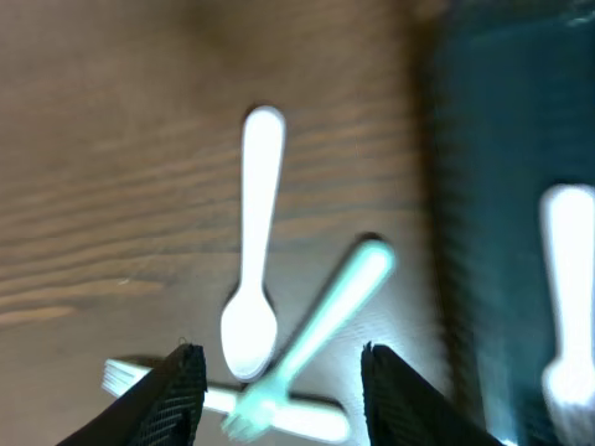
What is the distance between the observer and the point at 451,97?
225 millimetres

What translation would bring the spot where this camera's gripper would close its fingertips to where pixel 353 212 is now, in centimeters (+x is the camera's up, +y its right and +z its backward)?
(4.0, 3.9, -14.7)

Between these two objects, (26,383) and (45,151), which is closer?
(45,151)

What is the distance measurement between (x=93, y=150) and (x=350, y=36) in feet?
0.53

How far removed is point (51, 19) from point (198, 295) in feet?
0.60

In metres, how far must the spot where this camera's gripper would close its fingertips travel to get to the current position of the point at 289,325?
0.16

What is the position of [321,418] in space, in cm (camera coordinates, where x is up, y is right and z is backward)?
(-12.4, 1.5, -25.5)

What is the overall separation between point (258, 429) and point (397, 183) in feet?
0.59

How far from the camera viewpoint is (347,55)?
0.748 ft

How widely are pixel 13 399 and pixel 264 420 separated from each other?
6.63 inches

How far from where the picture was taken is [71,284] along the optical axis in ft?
0.80

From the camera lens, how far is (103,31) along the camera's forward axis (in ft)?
0.73

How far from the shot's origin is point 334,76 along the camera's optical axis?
0.754ft

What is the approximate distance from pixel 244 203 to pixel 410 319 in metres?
0.12

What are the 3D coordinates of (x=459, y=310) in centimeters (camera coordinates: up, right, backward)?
(-5.3, 9.7, -24.6)

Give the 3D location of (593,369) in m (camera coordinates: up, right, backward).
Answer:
(-0.088, 0.177, -0.249)

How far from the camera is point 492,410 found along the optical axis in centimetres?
25.2

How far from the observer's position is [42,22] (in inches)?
8.69

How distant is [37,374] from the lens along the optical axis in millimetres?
253

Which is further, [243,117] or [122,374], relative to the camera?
[122,374]

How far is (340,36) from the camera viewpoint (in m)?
0.23

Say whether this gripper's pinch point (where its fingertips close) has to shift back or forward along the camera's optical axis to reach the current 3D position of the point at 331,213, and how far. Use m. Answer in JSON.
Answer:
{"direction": "forward", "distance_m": 0.147}

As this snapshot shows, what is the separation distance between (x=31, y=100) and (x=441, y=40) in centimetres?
23.8

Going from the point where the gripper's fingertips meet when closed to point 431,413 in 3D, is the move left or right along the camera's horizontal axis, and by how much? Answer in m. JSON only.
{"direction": "right", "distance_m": 0.026}

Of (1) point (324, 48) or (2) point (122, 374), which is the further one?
(2) point (122, 374)
